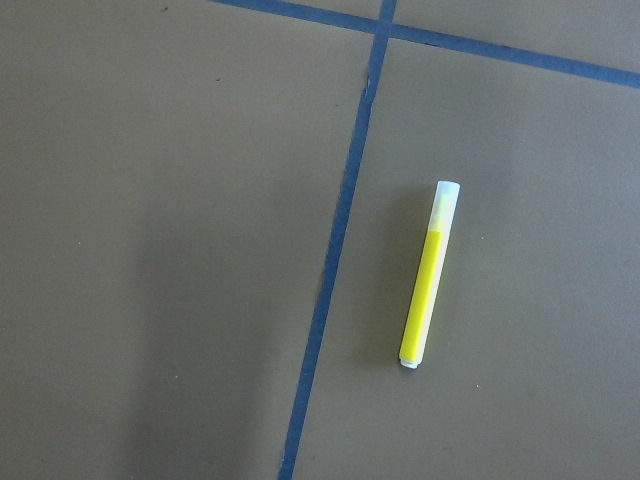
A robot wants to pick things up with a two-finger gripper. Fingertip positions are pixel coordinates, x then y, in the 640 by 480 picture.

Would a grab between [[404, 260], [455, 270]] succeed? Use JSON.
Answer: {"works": true}

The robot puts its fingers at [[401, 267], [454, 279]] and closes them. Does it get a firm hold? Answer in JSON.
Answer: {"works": true}

